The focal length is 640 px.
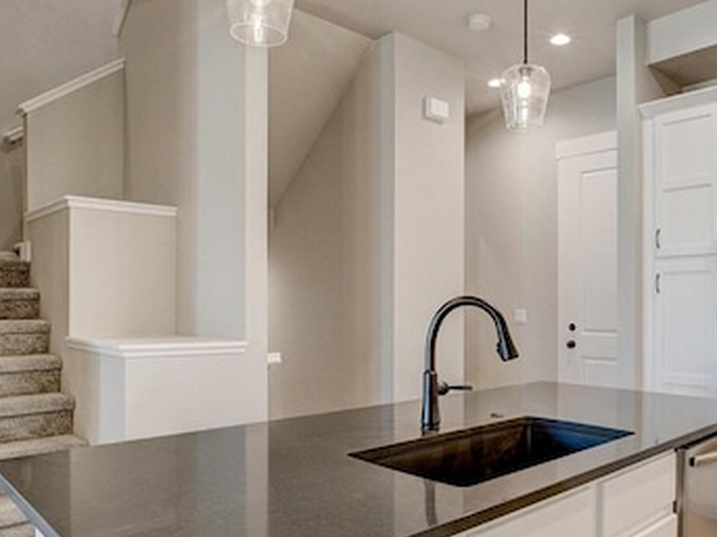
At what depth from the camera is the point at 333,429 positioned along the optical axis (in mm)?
1802

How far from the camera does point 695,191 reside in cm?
343

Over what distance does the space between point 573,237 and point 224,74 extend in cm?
267

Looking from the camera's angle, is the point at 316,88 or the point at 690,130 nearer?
the point at 690,130

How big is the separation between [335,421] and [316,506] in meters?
0.80

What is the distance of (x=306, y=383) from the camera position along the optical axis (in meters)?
4.97

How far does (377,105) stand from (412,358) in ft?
5.43

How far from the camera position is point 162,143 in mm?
4294

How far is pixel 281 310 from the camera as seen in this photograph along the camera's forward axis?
5391mm

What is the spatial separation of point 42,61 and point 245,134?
126 inches

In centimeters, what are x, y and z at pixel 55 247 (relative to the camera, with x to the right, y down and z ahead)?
(-169, -9, 402)

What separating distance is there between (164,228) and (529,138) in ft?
9.49

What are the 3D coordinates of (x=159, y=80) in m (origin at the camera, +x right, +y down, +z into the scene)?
(-1.19, -1.14, 4.37)

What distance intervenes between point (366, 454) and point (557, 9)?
10.4ft

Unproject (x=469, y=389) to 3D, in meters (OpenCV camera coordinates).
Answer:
(0.40, 0.43, 2.21)

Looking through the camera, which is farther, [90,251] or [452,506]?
[90,251]

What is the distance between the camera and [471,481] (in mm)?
1760

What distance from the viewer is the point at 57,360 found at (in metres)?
3.76

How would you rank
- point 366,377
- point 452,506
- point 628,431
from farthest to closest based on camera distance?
point 366,377 → point 628,431 → point 452,506

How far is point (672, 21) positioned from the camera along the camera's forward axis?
3711 mm

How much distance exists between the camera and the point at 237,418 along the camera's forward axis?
11.2 feet

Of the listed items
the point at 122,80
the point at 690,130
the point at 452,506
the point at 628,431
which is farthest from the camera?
the point at 122,80

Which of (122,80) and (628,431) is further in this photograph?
(122,80)
